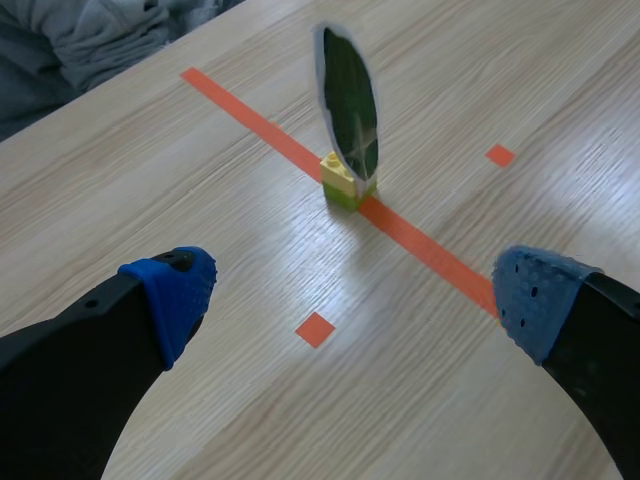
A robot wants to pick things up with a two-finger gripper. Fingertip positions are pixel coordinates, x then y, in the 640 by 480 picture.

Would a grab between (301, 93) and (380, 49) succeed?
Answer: Yes

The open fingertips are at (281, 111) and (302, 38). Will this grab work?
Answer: No

